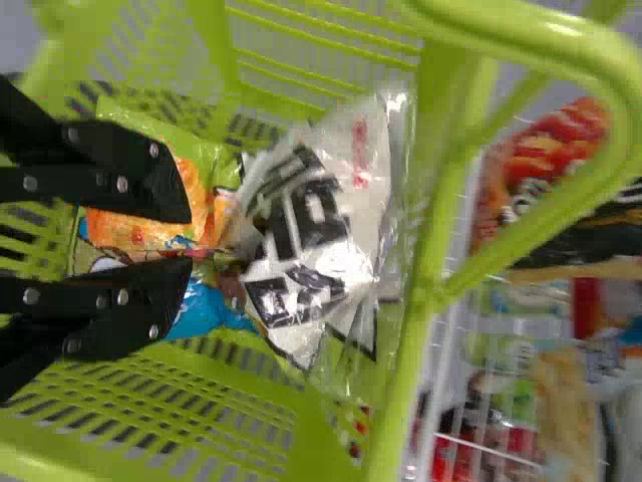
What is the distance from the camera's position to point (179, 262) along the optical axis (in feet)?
0.53

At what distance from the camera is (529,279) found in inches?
15.58

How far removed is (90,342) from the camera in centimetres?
11.5

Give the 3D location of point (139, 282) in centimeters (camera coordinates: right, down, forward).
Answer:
(-6.3, 1.5, 13.4)

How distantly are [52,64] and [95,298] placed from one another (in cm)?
14.5

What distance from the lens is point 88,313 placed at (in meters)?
0.12

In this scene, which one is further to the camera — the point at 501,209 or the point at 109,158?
the point at 501,209

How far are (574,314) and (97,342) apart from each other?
462 mm

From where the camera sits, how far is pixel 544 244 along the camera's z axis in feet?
1.16

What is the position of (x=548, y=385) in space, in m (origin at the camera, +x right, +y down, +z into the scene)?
(0.216, 0.142, 0.380)

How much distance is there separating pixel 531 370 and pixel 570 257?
0.14 m

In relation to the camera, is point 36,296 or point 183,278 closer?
point 36,296

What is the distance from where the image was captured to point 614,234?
0.31 m

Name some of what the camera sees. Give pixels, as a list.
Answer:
- white bag [311, 221]

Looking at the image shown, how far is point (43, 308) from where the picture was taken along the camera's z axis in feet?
0.34

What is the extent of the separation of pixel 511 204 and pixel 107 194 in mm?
363

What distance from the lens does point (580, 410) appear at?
34.0 cm

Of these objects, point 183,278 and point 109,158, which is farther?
point 183,278
